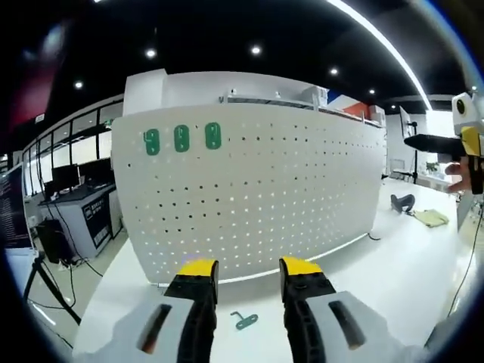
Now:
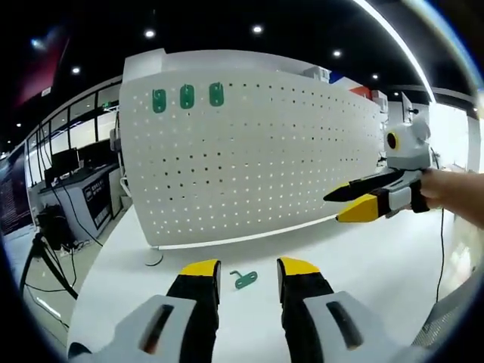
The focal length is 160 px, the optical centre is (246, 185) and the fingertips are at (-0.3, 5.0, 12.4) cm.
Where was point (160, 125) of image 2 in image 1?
[154, 168]
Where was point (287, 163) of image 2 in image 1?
[289, 206]
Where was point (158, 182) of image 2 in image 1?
[155, 226]
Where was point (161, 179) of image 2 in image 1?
[158, 224]
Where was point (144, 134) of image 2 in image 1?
[138, 178]
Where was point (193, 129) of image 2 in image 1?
[189, 174]
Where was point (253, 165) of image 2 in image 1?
[254, 209]
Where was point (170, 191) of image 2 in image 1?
[168, 235]
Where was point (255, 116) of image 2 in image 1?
[254, 158]
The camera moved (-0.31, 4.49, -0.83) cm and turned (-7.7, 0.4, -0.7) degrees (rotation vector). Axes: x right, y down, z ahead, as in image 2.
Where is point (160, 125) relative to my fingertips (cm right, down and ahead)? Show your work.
Same point in image 1: (154, 168)
Lens distortion: too large to triangulate
Estimated depth ≈ 24.0 cm
Right of the camera ≈ -15.1 cm
Down from the camera ≈ -10.6 cm
Offset = (right, down, depth) - fingertips = (-15.1, -10.6, 24.0) - (-0.3, 5.0, 12.4) = (-14.8, -15.6, 11.6) cm
Is that point where the fingertips would close? no
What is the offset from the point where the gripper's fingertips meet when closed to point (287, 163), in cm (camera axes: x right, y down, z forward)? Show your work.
Same point in image 1: (289, 206)
Lens distortion: small
With the camera's turn undone = (289, 206) rotated by (7.7, -0.4, 0.7) degrees = (287, 185)
Shift in y = 185 - 163 = 22 px
Pixels from centre = 185 - 185 = 0 px
Depth = (focal length * move down - pixels from centre * move ahead) / shift = (160 * 4.49 - 0 * (-0.83)) / 22 = (718.4 - 0) / 22 = 718.4 / 22 = 32.7 cm
Right of the camera ≈ 8.7 cm
Down from the camera ≈ -4.5 cm
Offset = (right, down, depth) - fingertips = (8.7, -4.5, 32.7) - (-0.3, 5.0, 12.4) = (9.0, -9.5, 20.3) cm
Is that point where the fingertips would close? no
